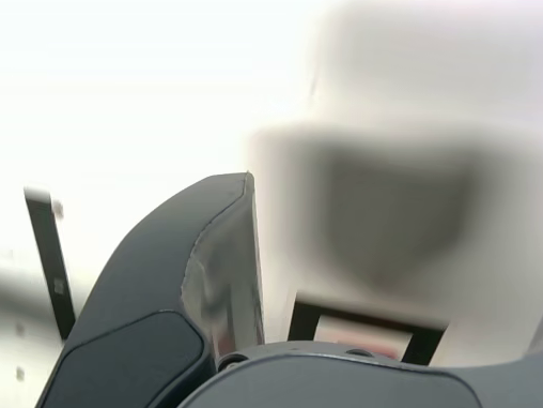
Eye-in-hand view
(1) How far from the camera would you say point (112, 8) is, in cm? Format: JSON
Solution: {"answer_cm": 20.4}
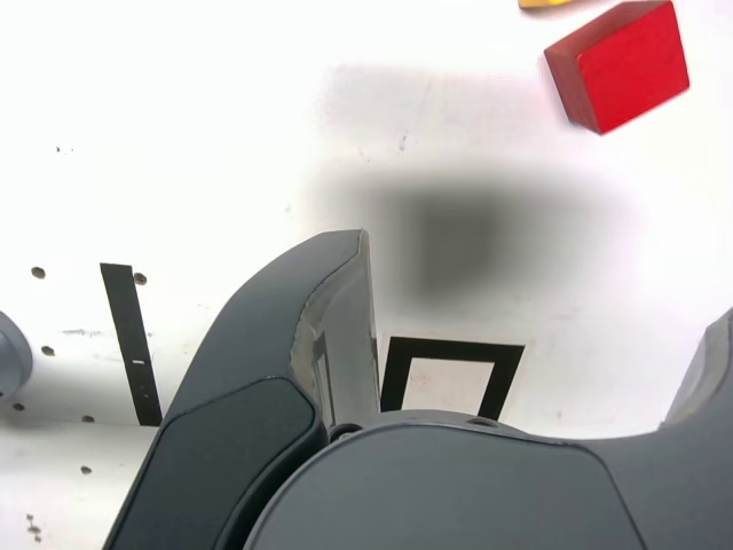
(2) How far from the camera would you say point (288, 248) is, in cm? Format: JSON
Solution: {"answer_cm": 27.7}
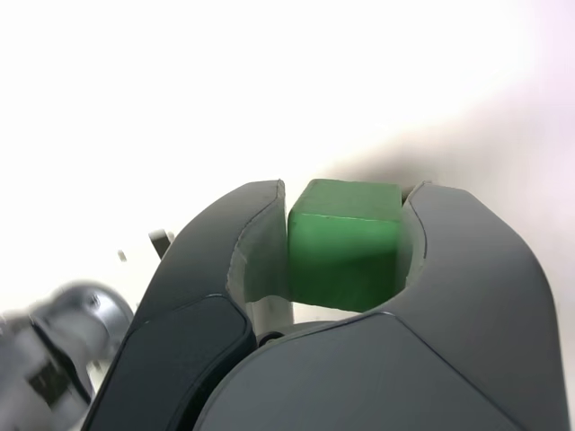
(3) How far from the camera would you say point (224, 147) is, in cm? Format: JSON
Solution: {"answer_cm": 33.5}
